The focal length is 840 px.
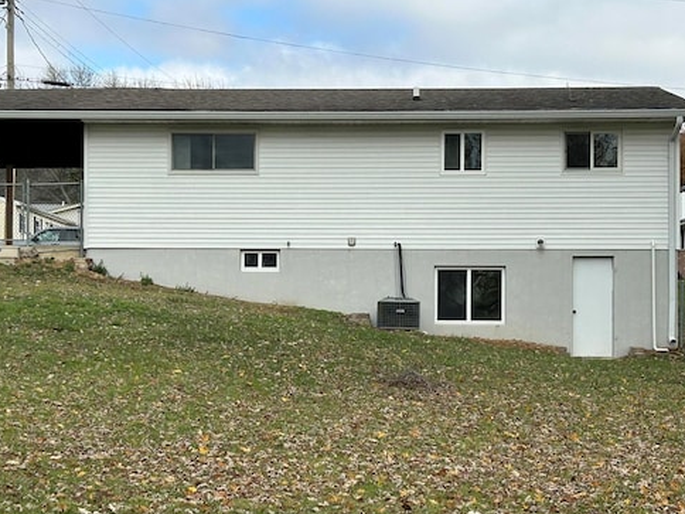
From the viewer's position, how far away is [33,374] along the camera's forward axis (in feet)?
30.4

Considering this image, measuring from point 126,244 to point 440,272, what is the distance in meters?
6.41

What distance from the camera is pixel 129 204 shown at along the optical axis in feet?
55.3

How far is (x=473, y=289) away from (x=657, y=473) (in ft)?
31.0

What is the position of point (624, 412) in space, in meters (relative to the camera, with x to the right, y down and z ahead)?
(3.53, 1.95, 10.58)

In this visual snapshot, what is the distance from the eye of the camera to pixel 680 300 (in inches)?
731

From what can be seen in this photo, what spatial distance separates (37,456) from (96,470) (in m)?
0.56

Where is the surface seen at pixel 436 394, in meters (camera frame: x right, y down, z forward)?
(1.19, 1.75, 10.66)

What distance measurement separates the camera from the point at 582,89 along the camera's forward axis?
19649 millimetres

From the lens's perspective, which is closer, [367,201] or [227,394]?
[227,394]

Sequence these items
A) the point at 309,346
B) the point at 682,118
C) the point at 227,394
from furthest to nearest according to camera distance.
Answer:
1. the point at 682,118
2. the point at 309,346
3. the point at 227,394

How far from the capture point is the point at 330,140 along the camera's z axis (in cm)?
1703

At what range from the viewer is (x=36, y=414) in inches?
308

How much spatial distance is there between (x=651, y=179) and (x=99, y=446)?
13.2 meters

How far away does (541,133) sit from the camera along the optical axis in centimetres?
1700

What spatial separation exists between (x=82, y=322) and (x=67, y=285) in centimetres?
313

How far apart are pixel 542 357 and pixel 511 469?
303 inches

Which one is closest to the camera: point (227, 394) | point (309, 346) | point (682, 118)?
point (227, 394)

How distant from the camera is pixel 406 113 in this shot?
16.5 meters

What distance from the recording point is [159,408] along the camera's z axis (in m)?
8.51

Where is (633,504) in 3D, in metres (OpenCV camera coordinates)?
(2.34, 1.99, 6.77)

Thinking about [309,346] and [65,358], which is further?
[309,346]
